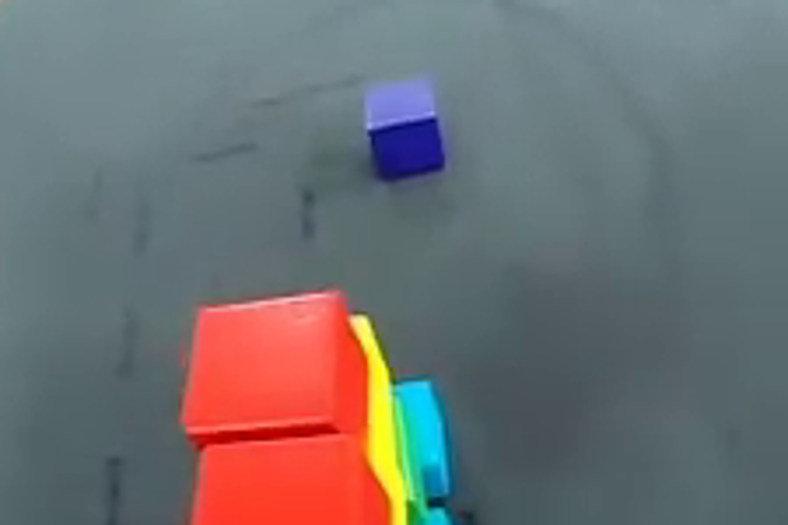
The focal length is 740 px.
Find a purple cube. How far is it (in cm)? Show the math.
Pixel: (404, 117)
Endpoints: (395, 81), (412, 174)
Size in the image = sqrt((412 - 395)^2 + (174 - 81)^2) = 95 px
Physical size ≈ 4.3 cm
Distance from the camera = focal length * physical size / size in the image = 740 * 4.3 / 95 = 33.5 cm
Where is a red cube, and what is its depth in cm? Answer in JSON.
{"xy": [288, 512], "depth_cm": 12.1}
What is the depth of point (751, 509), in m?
0.217
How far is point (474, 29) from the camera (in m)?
0.385
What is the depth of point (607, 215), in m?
0.296
